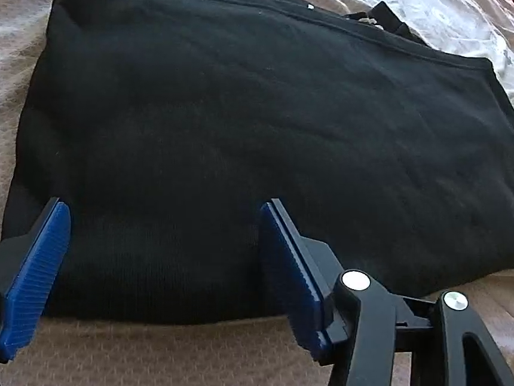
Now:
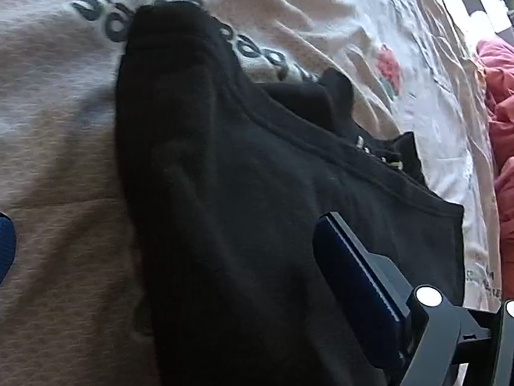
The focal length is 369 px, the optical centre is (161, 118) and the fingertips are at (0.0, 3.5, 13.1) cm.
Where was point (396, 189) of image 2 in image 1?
[372, 36]
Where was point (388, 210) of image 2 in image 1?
[370, 52]
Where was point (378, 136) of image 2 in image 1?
[346, 12]
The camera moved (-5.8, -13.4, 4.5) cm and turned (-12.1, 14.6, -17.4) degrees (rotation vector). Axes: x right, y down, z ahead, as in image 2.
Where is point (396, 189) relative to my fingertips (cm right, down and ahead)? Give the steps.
Same point in image 1: (372, 36)
Lens distortion: too large to triangulate
Depth ≈ 23.6 cm
Right of the camera ≈ 17.9 cm
Down from the camera ≈ 5.4 cm
From the fingertips = (right, down, depth) - fingertips = (17.9, 5.4, 23.6) - (0.0, 3.5, 13.1) = (17.9, 1.9, 10.5) cm
Would closing now pinch that exact spot? no
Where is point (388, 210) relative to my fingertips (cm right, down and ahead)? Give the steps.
Same point in image 1: (370, 52)
Lens distortion: too large to triangulate
Depth ≈ 22.2 cm
Right of the camera ≈ 16.2 cm
Down from the camera ≈ 6.6 cm
From the fingertips = (right, down, depth) - fingertips = (16.2, 6.6, 22.2) - (0.0, 3.5, 13.1) = (16.2, 3.1, 9.1) cm
Would closing now pinch that exact spot? no
